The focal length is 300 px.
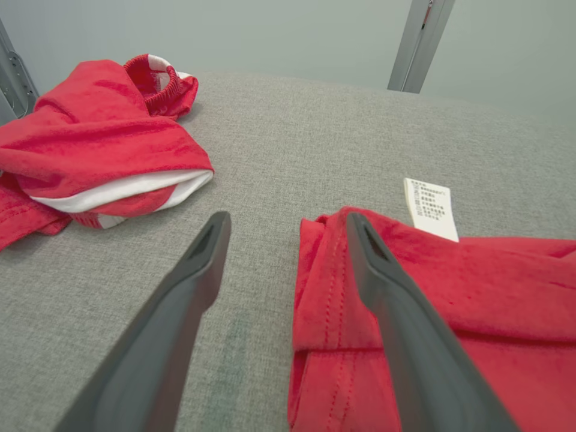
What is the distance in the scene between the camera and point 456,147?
0.253m

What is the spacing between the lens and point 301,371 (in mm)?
126

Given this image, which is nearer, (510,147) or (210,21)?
(510,147)

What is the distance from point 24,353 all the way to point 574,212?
0.338m

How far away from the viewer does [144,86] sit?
24.0 centimetres

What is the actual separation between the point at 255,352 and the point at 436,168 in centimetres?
19.0

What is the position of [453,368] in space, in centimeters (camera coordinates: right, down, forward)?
(3.2, 2.9, 5.7)

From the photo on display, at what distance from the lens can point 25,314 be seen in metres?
0.137

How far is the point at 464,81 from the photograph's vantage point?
2.003 ft

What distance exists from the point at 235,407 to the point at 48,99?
22.4cm

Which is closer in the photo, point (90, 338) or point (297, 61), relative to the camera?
point (90, 338)

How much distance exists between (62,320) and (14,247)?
0.065 meters

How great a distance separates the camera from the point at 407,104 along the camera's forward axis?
31.7 cm

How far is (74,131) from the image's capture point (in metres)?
0.158

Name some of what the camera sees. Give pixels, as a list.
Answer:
- red hem (327, 288)

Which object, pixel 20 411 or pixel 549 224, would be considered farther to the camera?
pixel 549 224

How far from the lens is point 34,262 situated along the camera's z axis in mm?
155

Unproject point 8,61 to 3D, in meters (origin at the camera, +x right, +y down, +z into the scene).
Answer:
(-0.764, -0.422, 0.723)
